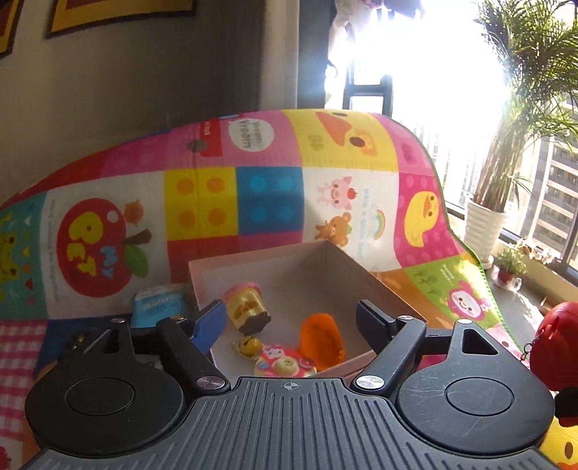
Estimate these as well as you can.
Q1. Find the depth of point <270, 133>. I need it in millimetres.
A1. 404 mm

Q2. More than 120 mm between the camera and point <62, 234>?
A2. yes

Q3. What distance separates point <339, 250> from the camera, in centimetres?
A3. 36 cm

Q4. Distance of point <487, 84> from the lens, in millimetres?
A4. 1356 mm

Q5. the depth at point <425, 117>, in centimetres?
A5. 205 cm

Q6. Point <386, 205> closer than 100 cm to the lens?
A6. yes

